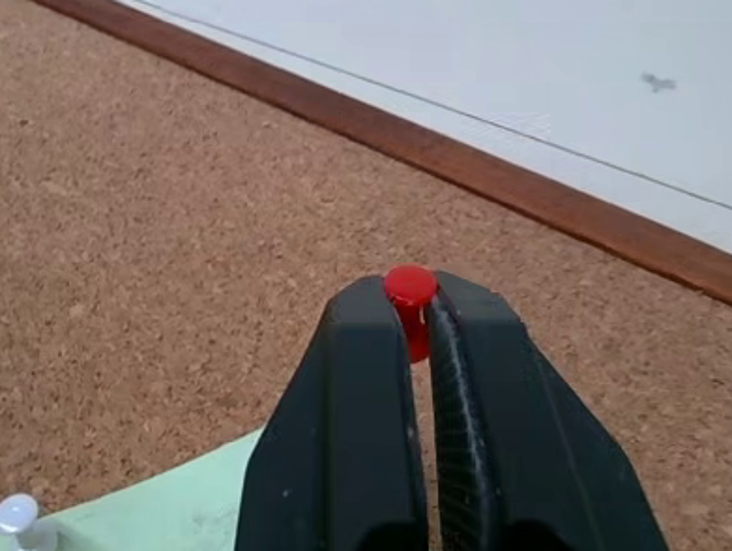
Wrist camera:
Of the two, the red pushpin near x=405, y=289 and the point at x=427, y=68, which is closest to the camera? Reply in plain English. It looks like the red pushpin near x=405, y=289 is nearer.
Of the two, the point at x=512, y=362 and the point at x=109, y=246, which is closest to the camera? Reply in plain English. It looks like the point at x=512, y=362 is nearer.
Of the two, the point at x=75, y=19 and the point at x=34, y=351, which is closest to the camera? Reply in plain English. It looks like the point at x=34, y=351 is nearer.
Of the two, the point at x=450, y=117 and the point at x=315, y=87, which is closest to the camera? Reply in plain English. It looks like the point at x=315, y=87 is nearer.
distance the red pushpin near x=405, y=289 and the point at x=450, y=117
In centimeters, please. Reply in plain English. ~19.2 centimeters
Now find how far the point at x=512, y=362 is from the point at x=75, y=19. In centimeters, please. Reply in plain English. Estimated: 24.5 centimeters.
